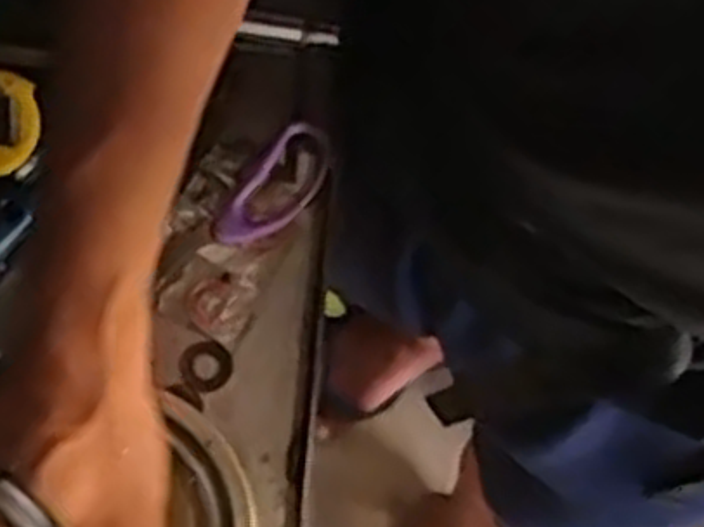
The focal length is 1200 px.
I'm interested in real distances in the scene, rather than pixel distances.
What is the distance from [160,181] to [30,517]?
0.426 ft

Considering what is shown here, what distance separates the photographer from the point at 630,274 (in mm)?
453

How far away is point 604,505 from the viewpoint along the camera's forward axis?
2.437 ft

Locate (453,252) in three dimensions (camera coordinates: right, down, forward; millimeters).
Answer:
(47, -5, 576)

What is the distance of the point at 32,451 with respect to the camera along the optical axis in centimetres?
40.5

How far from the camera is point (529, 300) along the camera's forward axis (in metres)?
0.54

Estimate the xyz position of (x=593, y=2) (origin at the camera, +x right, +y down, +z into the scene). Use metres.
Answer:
(0.066, -0.072, 0.338)

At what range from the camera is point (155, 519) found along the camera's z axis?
423 mm

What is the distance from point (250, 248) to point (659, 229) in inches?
8.92

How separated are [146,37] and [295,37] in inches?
6.29

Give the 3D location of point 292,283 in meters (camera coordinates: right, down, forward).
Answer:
(-0.029, 0.010, 0.574)

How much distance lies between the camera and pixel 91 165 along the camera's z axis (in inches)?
16.78

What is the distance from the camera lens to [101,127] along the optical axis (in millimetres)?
426

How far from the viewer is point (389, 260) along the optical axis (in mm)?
647

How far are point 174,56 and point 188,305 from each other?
160 millimetres

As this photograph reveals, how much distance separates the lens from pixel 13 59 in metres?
0.55
